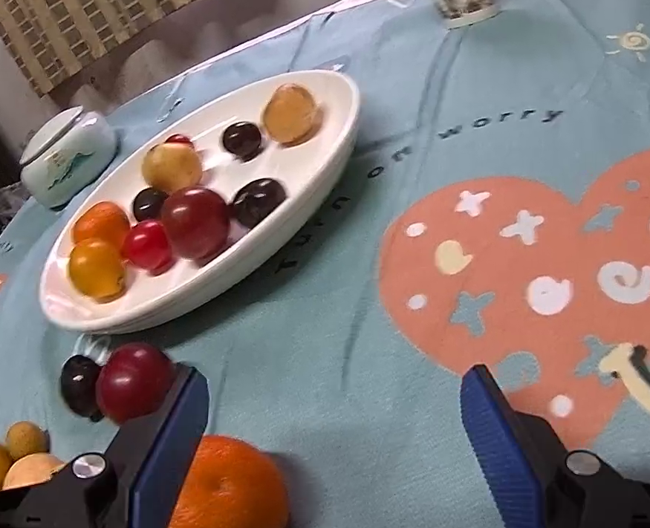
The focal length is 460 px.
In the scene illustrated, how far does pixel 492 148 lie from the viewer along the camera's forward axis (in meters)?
0.218

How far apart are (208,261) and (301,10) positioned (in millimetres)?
965

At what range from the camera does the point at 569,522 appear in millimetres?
61

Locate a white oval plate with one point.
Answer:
(313, 159)

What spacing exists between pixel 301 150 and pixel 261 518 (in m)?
0.235

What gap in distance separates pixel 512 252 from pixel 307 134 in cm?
18.6

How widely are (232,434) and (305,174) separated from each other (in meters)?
0.162

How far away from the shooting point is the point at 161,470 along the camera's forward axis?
0.083m

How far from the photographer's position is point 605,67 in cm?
21.8

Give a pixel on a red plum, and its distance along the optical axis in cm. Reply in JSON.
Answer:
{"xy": [136, 382], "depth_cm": 17.2}

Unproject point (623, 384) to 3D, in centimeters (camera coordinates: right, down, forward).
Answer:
(9.2, 3.8, 11.6)

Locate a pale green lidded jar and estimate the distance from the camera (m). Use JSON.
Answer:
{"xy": [67, 154], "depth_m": 0.466}

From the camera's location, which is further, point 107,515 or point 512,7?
point 512,7

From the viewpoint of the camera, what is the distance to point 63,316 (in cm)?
23.4

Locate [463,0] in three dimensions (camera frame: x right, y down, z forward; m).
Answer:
(0.119, -0.229, 0.336)

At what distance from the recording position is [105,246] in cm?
26.4

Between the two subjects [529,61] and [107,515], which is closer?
[107,515]

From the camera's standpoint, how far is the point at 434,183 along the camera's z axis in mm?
219

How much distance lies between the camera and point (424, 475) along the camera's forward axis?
0.129m

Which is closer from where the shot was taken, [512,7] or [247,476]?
[247,476]
